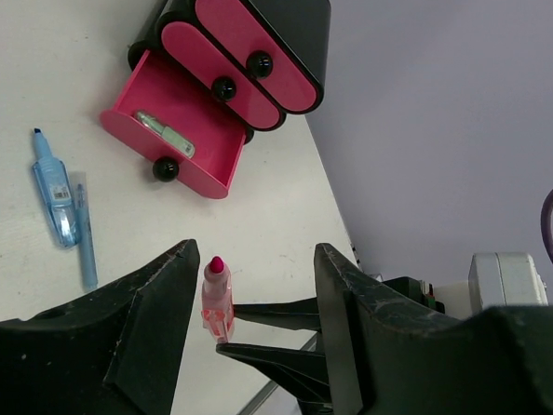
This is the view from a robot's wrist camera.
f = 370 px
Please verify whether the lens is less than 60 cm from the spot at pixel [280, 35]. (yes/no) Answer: yes
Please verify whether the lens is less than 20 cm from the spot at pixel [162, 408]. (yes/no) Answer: yes
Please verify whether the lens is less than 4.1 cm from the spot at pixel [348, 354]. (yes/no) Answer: no
